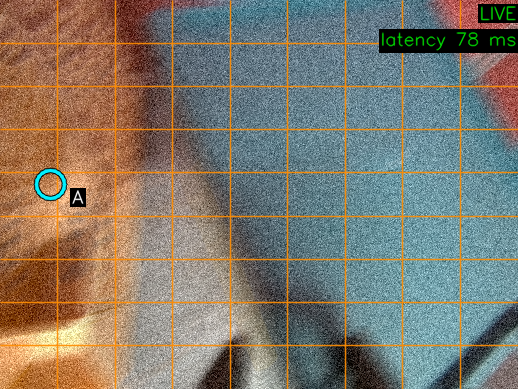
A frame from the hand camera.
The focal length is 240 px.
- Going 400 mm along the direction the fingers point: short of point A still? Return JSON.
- {"result": false}
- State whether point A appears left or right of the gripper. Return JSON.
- {"result": "left"}
